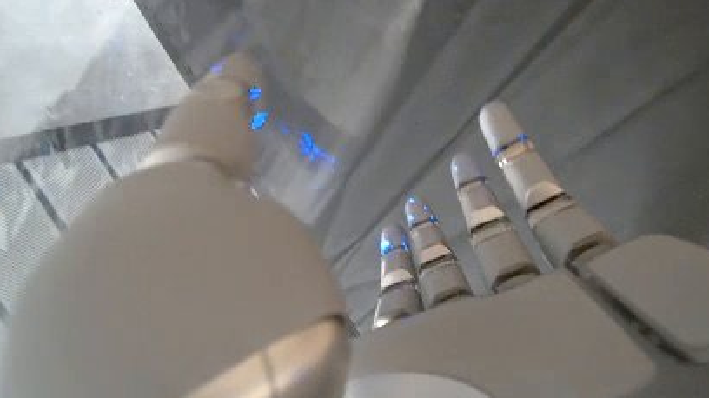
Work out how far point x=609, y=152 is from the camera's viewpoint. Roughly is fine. 37cm.
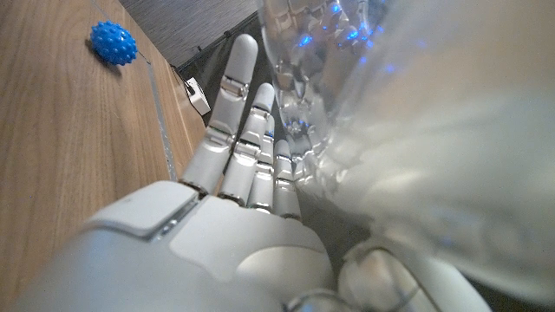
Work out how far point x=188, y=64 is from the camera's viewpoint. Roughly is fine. 82cm.
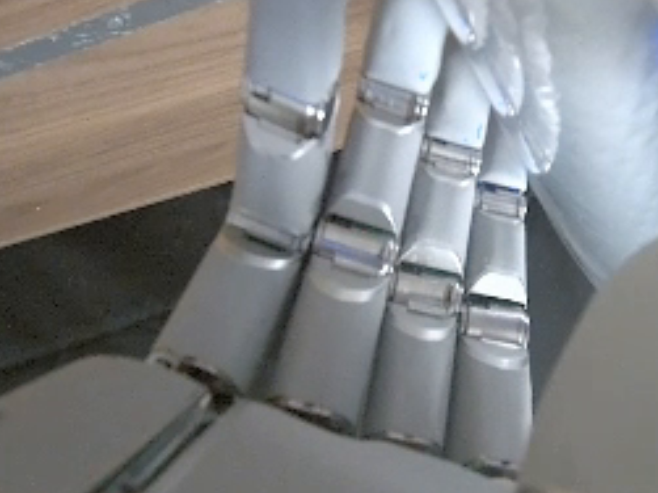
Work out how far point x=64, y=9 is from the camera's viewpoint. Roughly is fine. 27cm.
